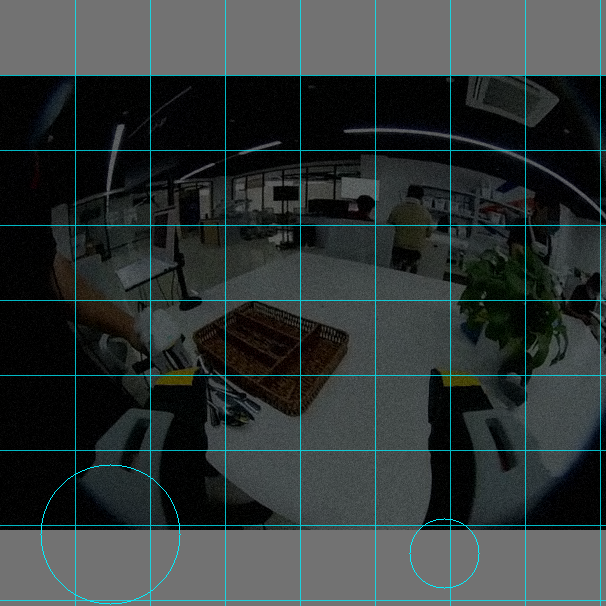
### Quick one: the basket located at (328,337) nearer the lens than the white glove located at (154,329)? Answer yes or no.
No

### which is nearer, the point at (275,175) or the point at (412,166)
The point at (412,166)

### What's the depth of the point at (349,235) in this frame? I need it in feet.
~4.3 ft

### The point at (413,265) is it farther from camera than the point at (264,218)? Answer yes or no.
No

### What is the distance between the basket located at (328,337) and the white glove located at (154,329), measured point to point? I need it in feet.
~1.4 ft

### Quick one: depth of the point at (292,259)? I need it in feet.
~4.2 ft

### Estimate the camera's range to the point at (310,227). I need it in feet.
~15.3 ft

